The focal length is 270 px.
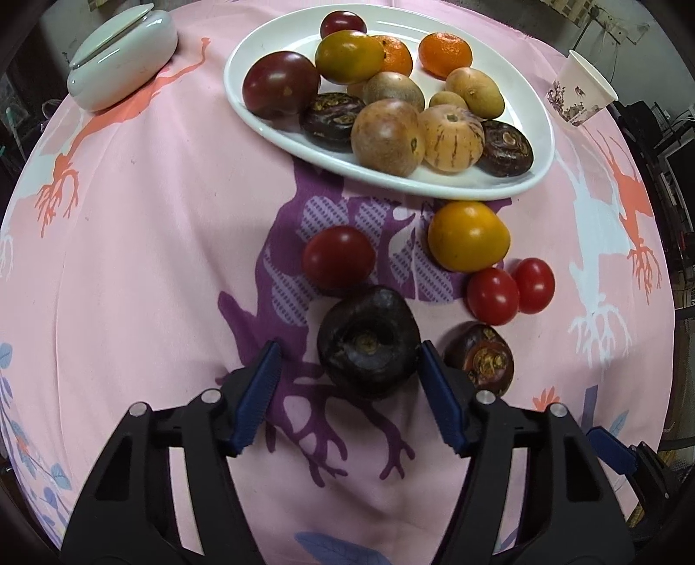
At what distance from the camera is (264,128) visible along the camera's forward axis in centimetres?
11.2

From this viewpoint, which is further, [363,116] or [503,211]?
[503,211]

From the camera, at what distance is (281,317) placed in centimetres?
12.5

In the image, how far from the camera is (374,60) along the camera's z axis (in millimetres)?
120

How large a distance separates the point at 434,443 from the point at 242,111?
0.203 meters

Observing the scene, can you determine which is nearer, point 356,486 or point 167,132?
point 356,486

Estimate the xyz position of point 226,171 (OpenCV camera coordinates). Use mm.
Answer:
(-72, -62, 139)

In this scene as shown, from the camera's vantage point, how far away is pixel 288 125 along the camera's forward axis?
12.9cm

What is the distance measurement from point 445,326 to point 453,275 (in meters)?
0.028

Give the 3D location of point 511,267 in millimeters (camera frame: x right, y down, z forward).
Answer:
(101, -6, 143)

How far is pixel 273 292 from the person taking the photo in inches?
5.03

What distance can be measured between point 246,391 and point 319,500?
0.085 m

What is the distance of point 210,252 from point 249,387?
0.076 metres

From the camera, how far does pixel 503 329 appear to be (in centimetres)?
13.5

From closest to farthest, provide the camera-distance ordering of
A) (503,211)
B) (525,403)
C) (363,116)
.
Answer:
(363,116) → (525,403) → (503,211)

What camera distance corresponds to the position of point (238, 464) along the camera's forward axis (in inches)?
4.15

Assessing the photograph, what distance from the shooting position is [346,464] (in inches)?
4.22

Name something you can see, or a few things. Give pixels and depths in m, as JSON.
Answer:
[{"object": "full plate", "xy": [539, 174], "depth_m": 0.124}, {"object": "dark fruit", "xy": [369, 343], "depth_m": 0.106}]
